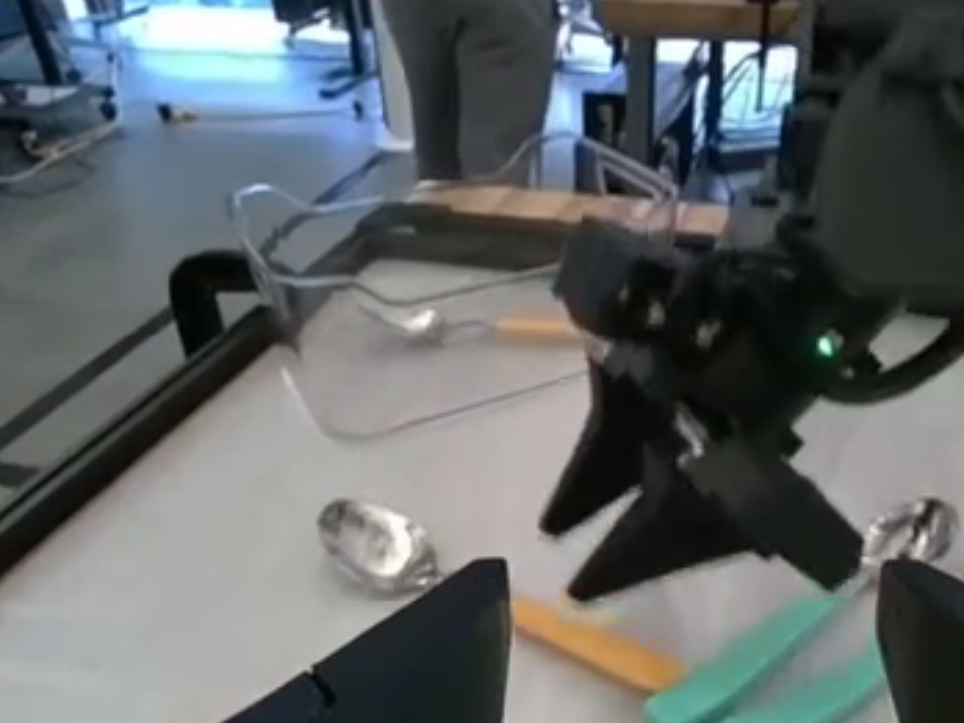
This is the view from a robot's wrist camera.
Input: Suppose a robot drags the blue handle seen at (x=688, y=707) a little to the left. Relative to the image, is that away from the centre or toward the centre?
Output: toward the centre
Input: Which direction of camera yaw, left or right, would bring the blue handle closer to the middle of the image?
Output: right
